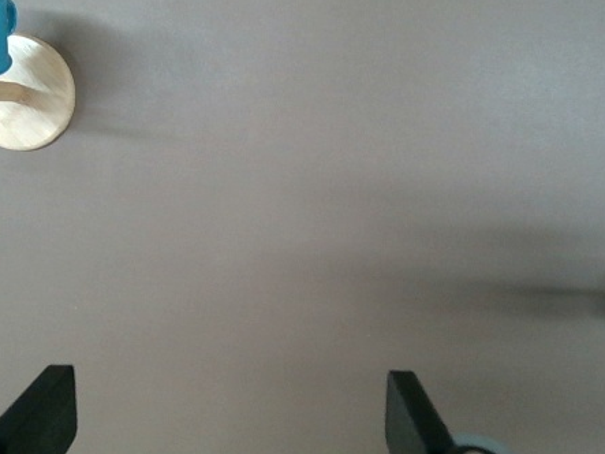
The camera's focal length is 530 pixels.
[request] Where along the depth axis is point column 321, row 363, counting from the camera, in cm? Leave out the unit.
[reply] 67.7
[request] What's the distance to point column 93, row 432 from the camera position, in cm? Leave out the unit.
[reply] 68.4
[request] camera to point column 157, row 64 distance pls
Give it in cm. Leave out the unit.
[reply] 58.6
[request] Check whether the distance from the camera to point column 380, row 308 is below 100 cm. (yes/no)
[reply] Yes.
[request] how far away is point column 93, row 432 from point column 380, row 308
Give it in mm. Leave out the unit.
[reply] 405
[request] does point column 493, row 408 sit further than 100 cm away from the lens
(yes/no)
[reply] No.
